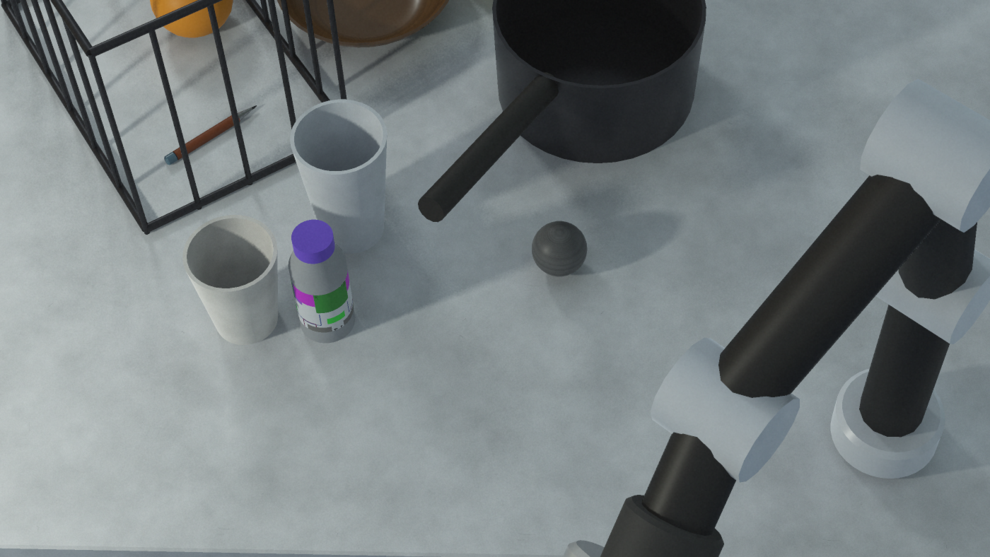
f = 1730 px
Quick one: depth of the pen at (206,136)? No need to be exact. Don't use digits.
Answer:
Five feet
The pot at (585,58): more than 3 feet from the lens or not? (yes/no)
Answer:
Yes
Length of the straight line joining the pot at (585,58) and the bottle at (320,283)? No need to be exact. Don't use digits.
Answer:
One foot
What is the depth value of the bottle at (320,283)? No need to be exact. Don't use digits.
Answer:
Four feet
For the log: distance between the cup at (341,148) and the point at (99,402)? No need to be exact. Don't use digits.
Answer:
One foot
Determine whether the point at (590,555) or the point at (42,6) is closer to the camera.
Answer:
The point at (590,555)
